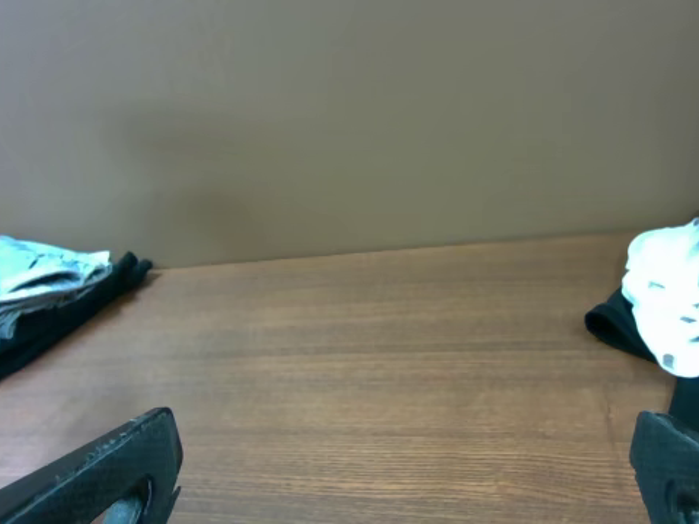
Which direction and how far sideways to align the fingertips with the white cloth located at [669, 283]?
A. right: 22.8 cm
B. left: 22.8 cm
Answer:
A. right: 22.8 cm
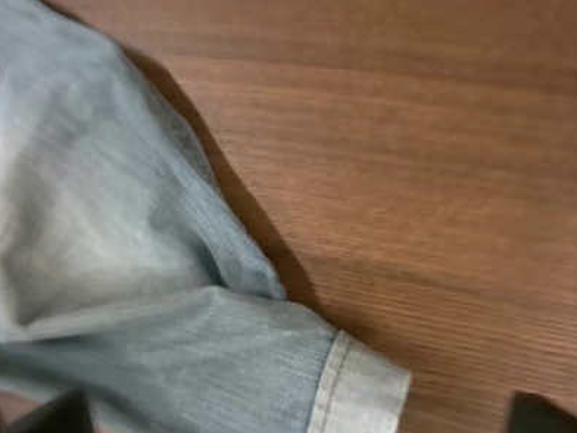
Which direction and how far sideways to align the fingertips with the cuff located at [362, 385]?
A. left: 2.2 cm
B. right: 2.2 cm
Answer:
B. right: 2.2 cm
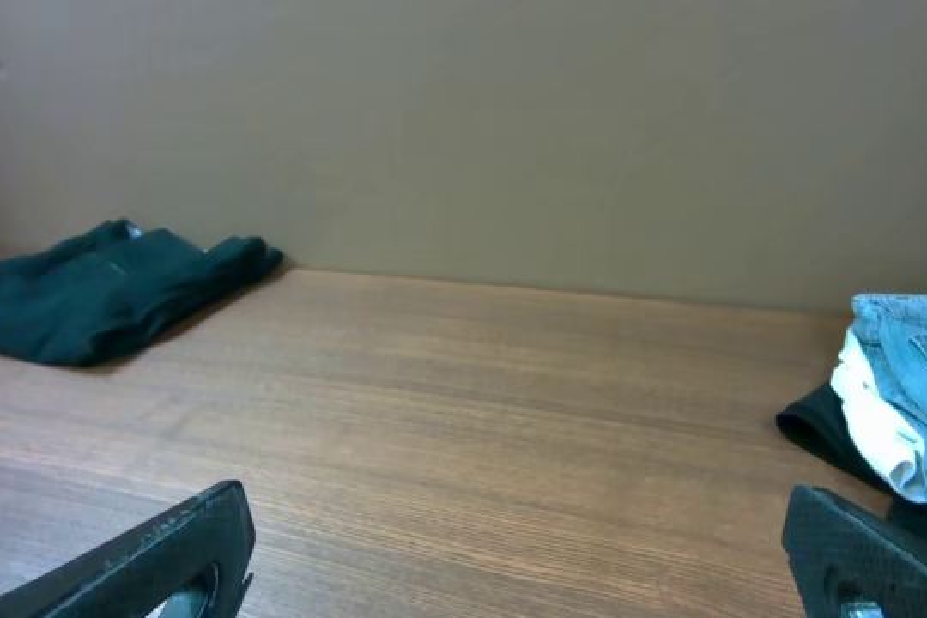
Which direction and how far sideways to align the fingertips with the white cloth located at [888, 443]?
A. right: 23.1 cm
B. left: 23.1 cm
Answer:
A. right: 23.1 cm
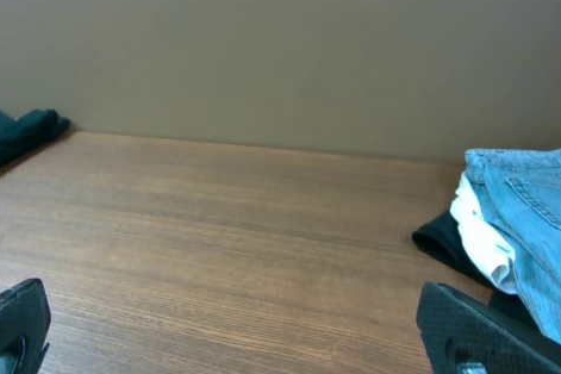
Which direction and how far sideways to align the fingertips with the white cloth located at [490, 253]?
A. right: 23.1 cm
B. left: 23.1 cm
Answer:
A. right: 23.1 cm
